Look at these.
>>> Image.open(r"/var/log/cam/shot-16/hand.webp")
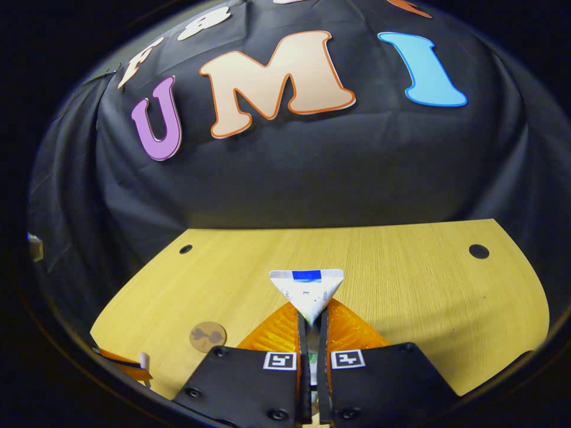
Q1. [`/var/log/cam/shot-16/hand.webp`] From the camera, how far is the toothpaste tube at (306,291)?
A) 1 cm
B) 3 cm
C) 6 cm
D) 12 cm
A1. D

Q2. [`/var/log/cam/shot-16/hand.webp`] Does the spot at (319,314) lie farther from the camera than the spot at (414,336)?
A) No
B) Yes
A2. A

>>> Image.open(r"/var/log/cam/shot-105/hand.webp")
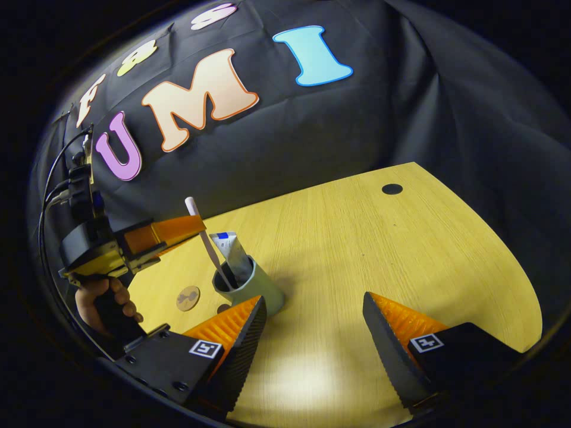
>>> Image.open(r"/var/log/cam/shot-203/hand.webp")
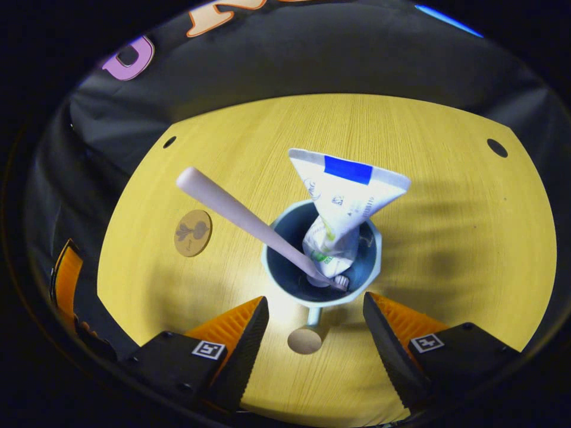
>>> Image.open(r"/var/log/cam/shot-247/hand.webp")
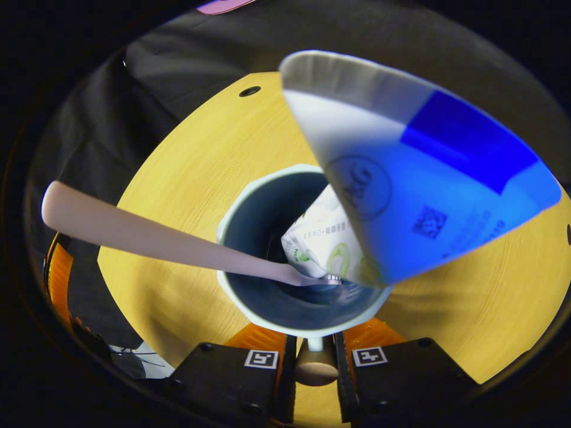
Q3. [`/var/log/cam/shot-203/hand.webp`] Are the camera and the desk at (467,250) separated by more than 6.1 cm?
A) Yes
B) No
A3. A

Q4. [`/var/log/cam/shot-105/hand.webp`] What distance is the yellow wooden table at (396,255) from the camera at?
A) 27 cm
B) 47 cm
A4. A

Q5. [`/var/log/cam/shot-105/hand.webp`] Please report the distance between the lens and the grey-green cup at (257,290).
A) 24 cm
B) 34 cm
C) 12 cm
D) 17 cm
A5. A

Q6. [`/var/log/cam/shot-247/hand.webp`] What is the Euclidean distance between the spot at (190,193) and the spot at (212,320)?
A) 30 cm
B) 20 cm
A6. B

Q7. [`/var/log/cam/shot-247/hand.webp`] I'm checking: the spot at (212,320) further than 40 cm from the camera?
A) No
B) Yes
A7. A

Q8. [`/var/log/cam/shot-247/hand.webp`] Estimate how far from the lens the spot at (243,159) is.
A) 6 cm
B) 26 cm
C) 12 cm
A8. B

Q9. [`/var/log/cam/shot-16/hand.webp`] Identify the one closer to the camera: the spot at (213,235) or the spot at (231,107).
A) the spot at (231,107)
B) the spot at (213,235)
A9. A

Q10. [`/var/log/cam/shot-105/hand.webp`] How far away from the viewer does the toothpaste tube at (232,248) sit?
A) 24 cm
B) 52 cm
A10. A

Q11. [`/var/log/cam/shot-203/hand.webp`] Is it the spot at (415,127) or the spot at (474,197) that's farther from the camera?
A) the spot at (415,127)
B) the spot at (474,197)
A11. A

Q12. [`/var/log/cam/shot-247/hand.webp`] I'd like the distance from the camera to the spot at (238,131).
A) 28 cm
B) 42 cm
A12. A

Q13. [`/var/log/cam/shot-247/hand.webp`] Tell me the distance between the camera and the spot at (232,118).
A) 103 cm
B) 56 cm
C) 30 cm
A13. C

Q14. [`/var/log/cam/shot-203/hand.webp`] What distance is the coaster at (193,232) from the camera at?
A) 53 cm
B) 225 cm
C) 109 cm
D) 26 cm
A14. D

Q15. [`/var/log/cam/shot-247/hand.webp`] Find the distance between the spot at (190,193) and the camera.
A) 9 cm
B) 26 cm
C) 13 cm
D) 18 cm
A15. B

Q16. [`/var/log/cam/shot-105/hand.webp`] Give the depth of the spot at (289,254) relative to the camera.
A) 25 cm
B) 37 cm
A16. B

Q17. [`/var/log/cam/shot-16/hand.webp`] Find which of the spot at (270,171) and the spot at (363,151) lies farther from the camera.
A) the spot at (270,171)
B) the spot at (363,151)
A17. A

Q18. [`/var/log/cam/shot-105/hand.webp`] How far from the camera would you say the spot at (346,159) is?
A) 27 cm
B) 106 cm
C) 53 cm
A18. C

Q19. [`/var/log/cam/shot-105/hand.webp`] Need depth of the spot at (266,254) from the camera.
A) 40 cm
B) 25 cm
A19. A

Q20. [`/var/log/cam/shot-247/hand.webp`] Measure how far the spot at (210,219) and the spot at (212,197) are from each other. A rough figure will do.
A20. 4 cm

